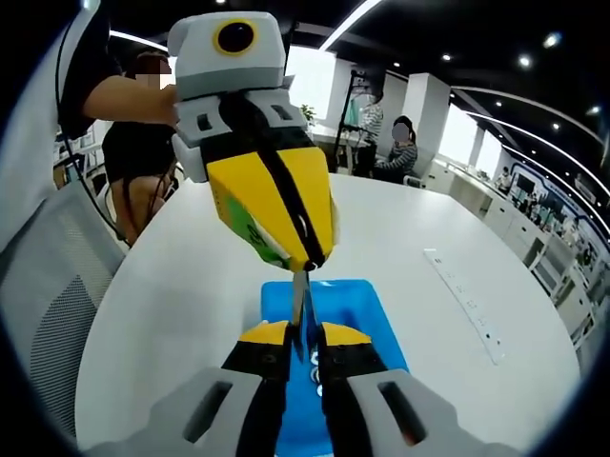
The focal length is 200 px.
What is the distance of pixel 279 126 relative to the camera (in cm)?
9.2

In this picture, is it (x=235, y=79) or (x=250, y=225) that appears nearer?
(x=250, y=225)

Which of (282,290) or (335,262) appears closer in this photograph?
(282,290)

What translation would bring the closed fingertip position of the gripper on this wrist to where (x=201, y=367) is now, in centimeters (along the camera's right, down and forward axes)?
(-10.8, 7.4, 2.2)

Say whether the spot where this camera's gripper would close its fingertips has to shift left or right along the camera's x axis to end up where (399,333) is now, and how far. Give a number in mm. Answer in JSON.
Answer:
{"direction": "right", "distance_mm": 117}

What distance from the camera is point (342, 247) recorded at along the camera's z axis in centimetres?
35.5

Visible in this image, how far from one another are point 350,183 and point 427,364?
0.593 metres

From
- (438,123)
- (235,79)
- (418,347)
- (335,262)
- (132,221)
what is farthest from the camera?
(438,123)

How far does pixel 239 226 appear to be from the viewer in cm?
7.2

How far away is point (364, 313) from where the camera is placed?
0.693 ft

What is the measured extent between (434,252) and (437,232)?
125 millimetres

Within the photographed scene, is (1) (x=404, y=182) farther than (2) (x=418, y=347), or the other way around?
(1) (x=404, y=182)

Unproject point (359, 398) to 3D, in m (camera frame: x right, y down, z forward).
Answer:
(0.016, 0.051, 0.045)

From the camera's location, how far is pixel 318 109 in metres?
3.618

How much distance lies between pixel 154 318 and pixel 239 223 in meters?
0.215

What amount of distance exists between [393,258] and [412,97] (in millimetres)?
4382

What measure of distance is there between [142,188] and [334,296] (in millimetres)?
846

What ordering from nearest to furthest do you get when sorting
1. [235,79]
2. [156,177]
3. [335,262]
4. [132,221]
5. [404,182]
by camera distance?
[235,79] < [335,262] < [132,221] < [156,177] < [404,182]

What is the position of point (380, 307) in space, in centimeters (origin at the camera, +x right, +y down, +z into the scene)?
(7.7, 7.8, 18.8)

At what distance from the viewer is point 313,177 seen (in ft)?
0.249

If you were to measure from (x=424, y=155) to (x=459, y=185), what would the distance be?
3.174 ft

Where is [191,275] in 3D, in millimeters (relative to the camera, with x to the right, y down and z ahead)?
(-159, 60, 242)

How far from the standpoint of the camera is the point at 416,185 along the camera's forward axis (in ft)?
6.071

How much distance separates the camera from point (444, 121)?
9.786 ft

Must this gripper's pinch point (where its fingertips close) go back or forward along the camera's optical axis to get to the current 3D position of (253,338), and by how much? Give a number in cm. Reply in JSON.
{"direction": "back", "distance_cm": 4.5}

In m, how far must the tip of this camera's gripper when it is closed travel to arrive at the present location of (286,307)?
0.094

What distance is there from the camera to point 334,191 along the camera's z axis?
0.572m
